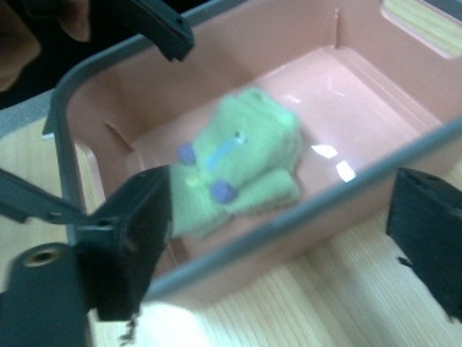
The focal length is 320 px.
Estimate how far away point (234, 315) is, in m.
0.207
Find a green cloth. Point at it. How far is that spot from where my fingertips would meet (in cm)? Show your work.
Where the fingertips would meet: at (274, 191), depth ≈ 11.2 cm
Green cloth: at (233, 169), depth ≈ 21.1 cm
Ahead = object depth − fingertip depth = 21.1 − 11.2 = 9.9 cm
Right of the fingertips ≈ -2.0 cm
Down from the fingertips ≈ -0.9 cm
Distance = √(ahead² + right² + down²) = √(9.9² + (-2.0)² + (-0.9)²) = 10.1 cm
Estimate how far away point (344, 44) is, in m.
0.312
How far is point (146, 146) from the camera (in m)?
0.296
